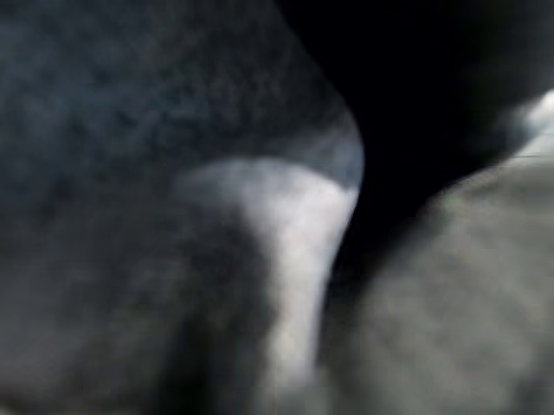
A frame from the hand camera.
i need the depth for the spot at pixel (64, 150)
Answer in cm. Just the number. 4.1
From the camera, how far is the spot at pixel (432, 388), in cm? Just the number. 4.7
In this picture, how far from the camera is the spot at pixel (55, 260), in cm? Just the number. 3.8
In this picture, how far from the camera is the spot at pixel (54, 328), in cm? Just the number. 3.6
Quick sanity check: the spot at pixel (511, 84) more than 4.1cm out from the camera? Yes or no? yes
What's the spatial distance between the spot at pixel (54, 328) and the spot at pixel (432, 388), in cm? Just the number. 6.0
